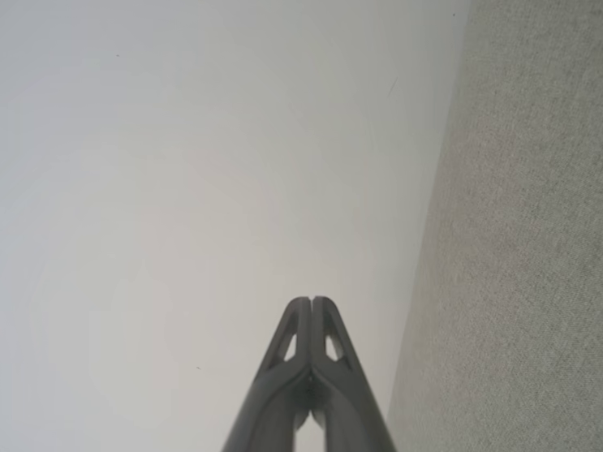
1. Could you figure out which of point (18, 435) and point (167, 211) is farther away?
point (18, 435)
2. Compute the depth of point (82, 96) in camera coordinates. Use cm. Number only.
48.1
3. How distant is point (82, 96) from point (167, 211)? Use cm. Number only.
17.1
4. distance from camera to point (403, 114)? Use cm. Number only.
53.5
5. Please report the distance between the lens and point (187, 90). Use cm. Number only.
49.2
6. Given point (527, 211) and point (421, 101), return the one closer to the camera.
point (527, 211)
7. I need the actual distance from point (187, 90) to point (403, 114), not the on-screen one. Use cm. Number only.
27.9
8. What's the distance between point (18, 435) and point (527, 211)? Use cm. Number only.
87.5
